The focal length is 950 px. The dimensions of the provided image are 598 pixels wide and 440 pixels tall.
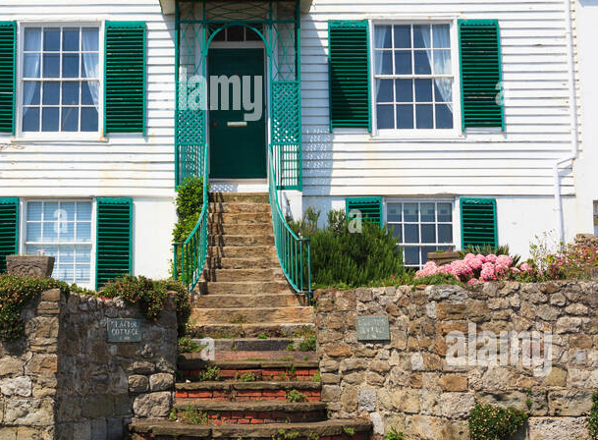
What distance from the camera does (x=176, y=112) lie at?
14.4 m

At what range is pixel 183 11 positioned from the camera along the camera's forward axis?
14465mm

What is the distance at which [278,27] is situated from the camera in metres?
14.7

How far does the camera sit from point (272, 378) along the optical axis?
10.4 metres

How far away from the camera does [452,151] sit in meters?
14.9

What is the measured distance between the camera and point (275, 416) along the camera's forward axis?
964 centimetres

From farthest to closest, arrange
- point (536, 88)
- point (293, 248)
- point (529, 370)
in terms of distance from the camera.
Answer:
point (536, 88) > point (293, 248) > point (529, 370)

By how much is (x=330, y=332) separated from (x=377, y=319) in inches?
21.1

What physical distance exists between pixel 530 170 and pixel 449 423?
681 cm

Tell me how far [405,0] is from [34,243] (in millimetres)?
6915

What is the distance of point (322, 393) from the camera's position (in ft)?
33.4

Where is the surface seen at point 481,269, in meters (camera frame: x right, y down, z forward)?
(1.95, 0.52, 10.53)

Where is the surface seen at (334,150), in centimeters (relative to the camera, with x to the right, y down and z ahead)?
(54, -107, 1472)

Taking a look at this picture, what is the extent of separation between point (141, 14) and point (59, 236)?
145 inches

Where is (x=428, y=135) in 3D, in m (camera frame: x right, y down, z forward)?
(1.99, -1.32, 14.87)

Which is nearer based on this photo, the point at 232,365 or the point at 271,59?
the point at 232,365

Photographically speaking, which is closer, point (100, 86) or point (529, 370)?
point (529, 370)

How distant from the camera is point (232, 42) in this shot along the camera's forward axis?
1497 centimetres

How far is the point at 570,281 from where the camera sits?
9.22m

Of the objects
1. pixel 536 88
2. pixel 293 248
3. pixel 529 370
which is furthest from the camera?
pixel 536 88

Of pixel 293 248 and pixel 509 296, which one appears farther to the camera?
pixel 293 248

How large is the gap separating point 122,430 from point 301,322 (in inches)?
106

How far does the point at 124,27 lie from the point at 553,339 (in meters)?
8.41
